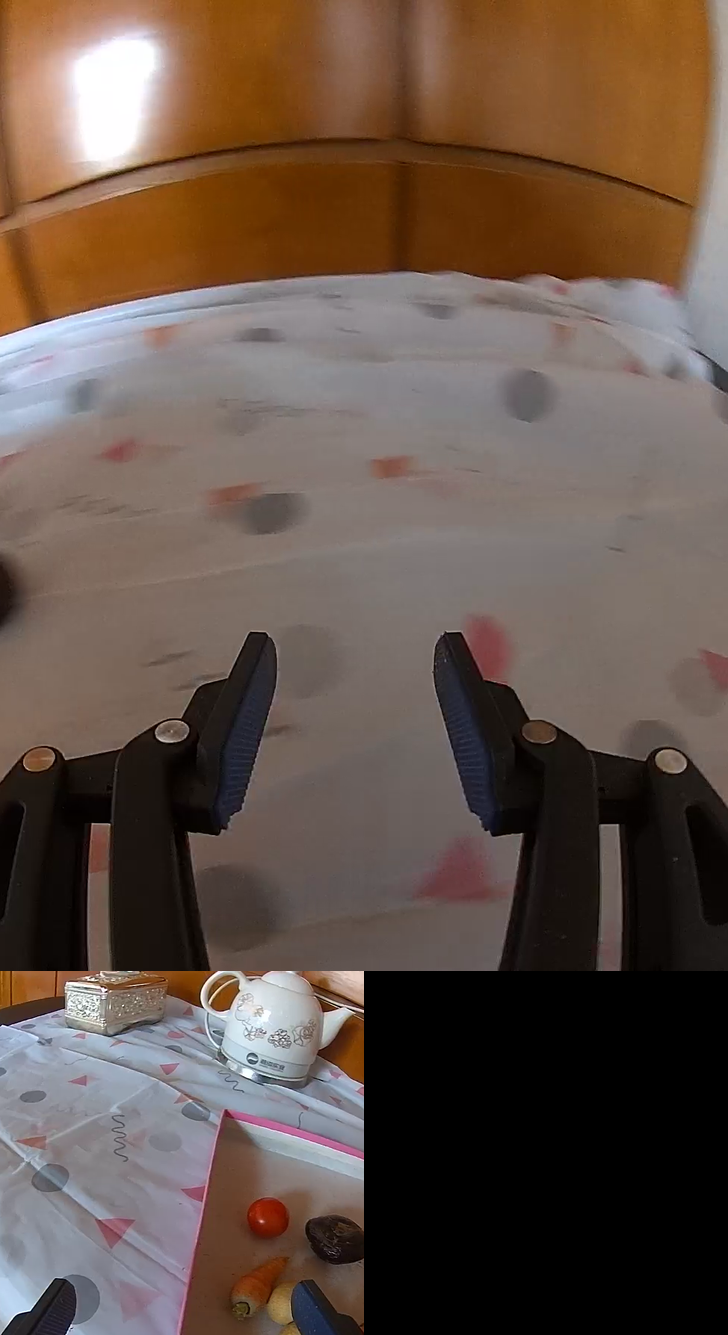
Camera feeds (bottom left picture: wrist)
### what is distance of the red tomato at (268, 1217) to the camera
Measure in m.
0.197 m

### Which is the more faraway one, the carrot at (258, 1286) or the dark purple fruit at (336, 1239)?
the dark purple fruit

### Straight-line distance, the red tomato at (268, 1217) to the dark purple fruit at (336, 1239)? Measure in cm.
5.1 cm

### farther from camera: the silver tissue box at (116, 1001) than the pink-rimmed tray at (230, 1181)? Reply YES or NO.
YES

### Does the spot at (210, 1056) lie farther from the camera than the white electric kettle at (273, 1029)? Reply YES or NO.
YES

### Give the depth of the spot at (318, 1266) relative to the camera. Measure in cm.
19.6 cm

